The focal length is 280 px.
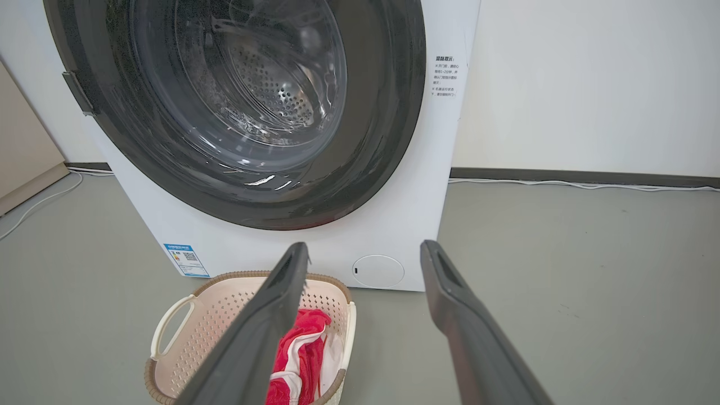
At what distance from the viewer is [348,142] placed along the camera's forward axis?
378 mm

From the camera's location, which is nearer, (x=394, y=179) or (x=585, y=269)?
(x=394, y=179)

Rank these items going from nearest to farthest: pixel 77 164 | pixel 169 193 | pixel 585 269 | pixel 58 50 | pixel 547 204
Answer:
pixel 58 50 → pixel 169 193 → pixel 585 269 → pixel 547 204 → pixel 77 164

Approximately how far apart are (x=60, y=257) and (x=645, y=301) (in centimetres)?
150.2

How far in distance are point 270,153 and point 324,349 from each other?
0.340 metres

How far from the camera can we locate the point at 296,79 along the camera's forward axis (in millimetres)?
407

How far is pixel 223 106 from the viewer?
17.11 inches

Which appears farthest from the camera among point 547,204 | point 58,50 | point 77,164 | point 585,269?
point 77,164

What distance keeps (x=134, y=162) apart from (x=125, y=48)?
17.1 cm

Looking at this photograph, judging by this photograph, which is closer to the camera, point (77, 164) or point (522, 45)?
point (522, 45)

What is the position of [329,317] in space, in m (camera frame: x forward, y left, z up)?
(0.514, 0.054, -0.217)

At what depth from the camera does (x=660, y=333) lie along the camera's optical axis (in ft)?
1.681

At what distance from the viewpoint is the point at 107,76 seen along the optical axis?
0.367 meters

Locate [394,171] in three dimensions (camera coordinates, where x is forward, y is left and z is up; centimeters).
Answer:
(42.6, -5.5, 4.5)

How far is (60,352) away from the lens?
0.546 m

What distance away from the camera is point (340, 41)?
31.5 cm

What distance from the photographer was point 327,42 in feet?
1.132

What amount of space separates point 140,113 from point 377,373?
0.573 metres

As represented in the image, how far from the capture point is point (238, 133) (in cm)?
44.8

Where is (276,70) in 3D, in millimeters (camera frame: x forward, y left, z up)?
(403, 121, 192)

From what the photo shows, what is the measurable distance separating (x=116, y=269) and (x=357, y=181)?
29.69 inches

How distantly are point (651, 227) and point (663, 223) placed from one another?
5.6cm

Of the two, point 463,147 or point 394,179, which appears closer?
point 394,179
